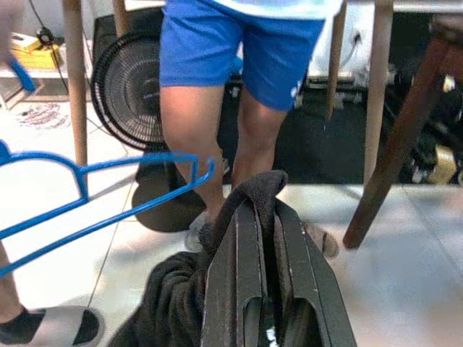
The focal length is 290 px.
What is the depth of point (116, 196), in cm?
109.2
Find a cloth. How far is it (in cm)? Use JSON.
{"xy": [203, 32], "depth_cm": 51.8}
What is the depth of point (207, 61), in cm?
53.4
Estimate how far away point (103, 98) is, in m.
0.775
